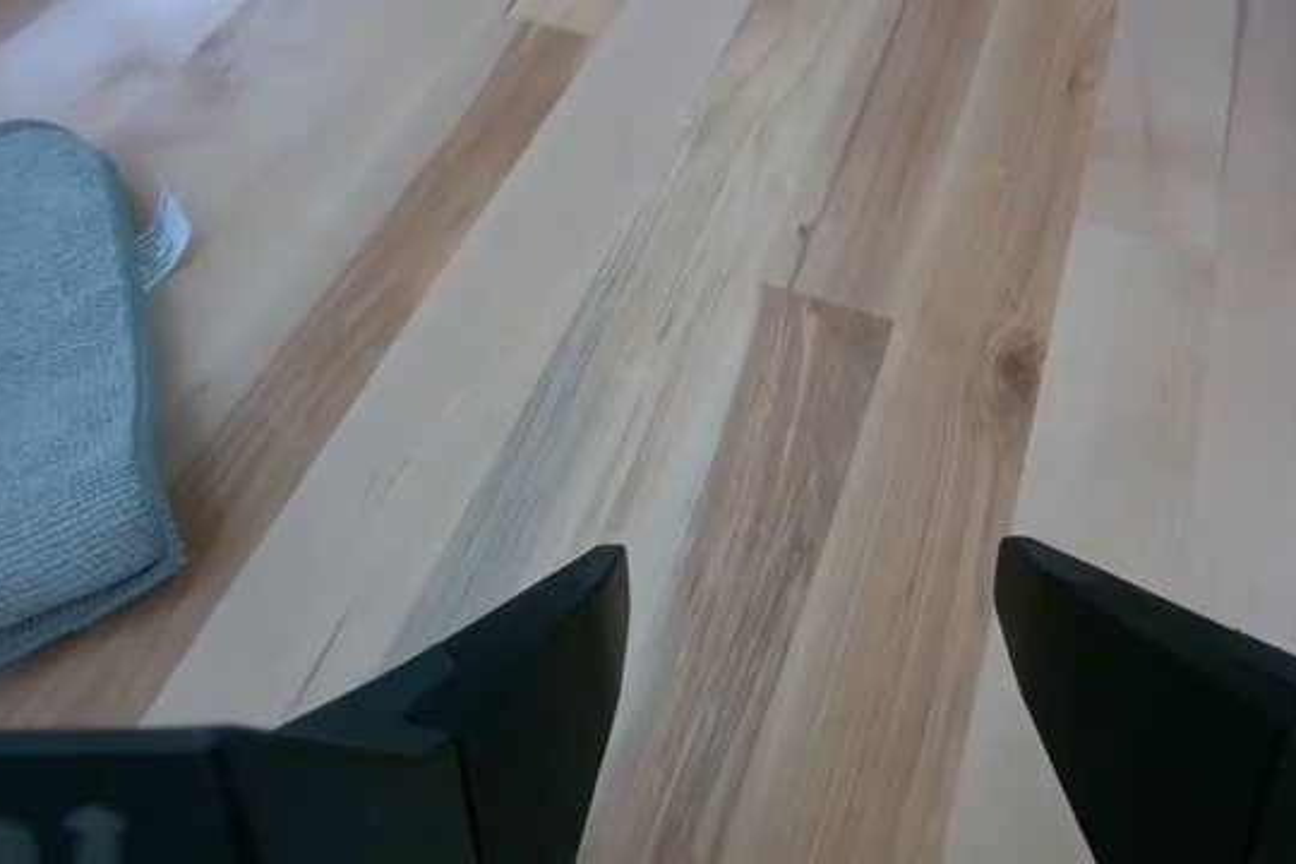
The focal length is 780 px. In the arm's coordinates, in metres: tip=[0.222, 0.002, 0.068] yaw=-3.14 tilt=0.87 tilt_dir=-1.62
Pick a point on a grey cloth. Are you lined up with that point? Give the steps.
Grey cloth: at (70, 541)
Where the gripper would land if lowered vertically: (763, 694)
Error right in the picture ≈ -0.155 m
Error up in the picture ≈ 0.027 m
Picture right, in the arm's axes = (cos(yaw), sin(yaw)) = (cos(-3.14), sin(-3.14)) = (-1.000, -0.002)
Picture up, in the arm's axes = (-sin(yaw), cos(yaw)) = (0.002, -1.000)
Move = error right × picture right + error up × picture up = -0.155 × (-1.000, -0.002) + 0.027 × (0.002, -1.000) = (0.155, -0.027) m
Goal = tip + move = (0.222, 0.002) + (0.155, -0.027) = (0.377, -0.025) m
Distance to move = √(0.155² + (-0.027)²) = 0.157 m
Lined up (within 0.02 m)? 0.157 ≥ 0.02, so no
